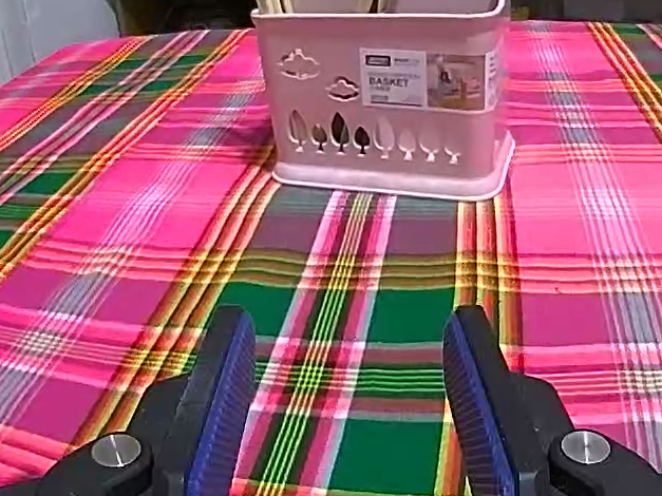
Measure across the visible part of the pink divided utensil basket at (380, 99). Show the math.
Physical size ≈ 14.0 cm
Edges: (262, 70), (501, 68)
Apparent size = sqrt((501 - 262)^2 + (70 - 68)^2) = 239 px
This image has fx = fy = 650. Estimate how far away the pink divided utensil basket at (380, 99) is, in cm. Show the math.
Depth = focal length * physical size / apparent size = 650 * 14.0 / 239 = 38.1 cm
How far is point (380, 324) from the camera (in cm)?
28.3
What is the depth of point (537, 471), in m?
0.073
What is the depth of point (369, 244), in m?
0.341
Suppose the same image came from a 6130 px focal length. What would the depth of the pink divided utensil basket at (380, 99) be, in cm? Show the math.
Depth = focal length * physical size / apparent size = 6130 * 14.0 / 239 = 359.1 cm
